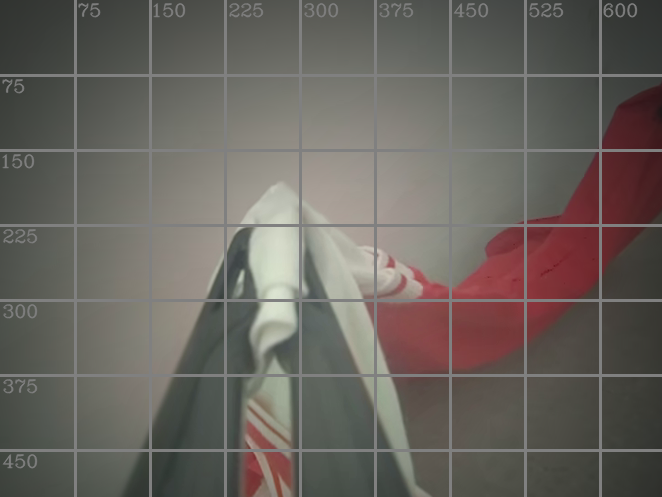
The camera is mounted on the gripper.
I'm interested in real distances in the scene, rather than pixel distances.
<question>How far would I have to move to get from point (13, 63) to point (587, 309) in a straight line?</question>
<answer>It's about 39.9 centimeters.</answer>
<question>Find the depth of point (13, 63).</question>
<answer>The depth is 20.9 centimeters.</answer>
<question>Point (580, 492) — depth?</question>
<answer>Somewhere near 23.6 centimeters.</answer>
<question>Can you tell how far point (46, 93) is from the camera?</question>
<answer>22.3 centimeters, roughly.</answer>
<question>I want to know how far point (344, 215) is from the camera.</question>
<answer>37.2 centimeters, roughly.</answer>
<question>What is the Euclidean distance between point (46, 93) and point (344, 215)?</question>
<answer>approx 22.9 centimeters</answer>
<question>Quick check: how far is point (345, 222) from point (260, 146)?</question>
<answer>roughly 10.5 centimeters</answer>
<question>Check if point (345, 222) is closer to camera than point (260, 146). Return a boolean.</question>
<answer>false</answer>
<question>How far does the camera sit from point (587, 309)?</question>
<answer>Approximately 34.5 centimeters.</answer>
